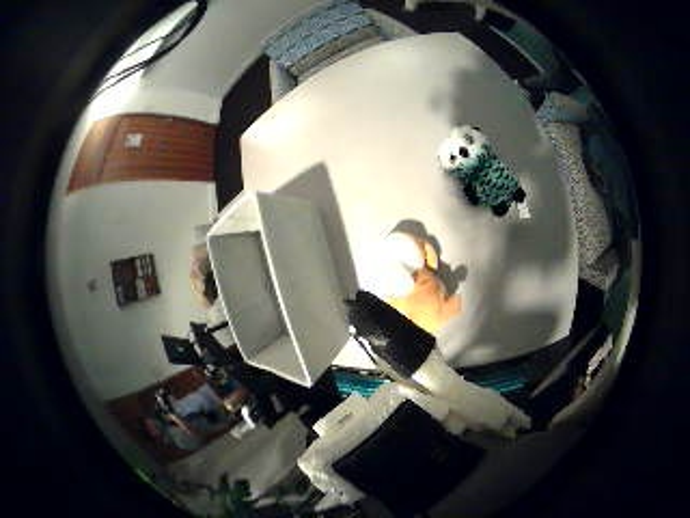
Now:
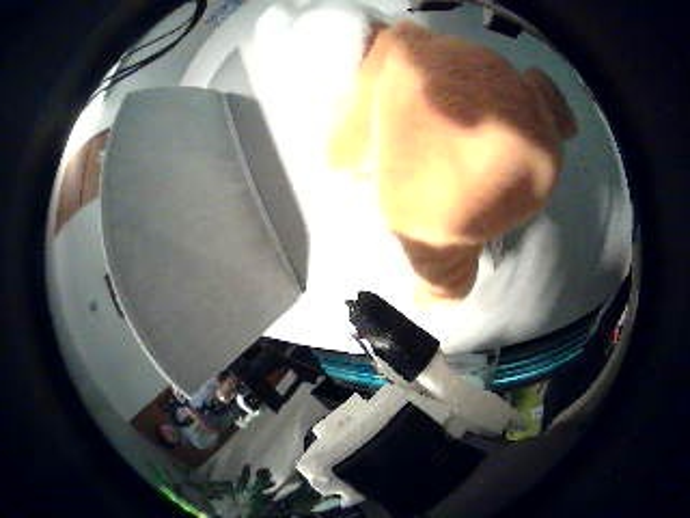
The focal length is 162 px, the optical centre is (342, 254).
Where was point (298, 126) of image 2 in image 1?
[369, 263]
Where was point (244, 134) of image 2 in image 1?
[333, 248]
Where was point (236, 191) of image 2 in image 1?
[331, 284]
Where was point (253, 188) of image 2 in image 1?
[336, 281]
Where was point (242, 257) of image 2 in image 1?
[334, 318]
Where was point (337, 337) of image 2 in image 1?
[362, 360]
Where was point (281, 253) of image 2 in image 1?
[345, 315]
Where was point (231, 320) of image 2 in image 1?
[330, 347]
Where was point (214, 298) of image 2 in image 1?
[326, 338]
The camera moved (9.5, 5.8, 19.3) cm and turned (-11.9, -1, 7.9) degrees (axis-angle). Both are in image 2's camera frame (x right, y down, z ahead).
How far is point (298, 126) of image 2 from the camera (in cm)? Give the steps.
Match in image 1: (369, 263)
Lens distortion: too large to triangulate
Depth ≈ 11.8 cm
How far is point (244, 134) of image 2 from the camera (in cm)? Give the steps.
Match in image 1: (333, 248)
Lens distortion: too large to triangulate
Depth ≈ 14.5 cm
